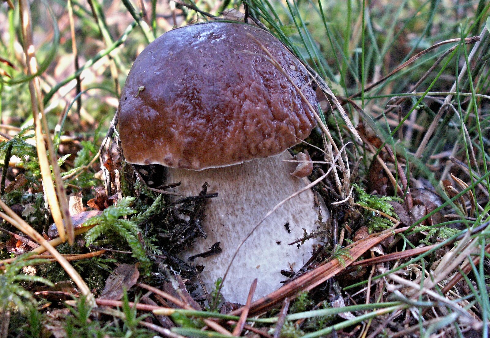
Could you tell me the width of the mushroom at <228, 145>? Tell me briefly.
Just about 2.9 in.

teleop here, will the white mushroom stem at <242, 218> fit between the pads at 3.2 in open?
Yes

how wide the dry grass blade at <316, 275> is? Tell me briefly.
Maybe 0.2 in.

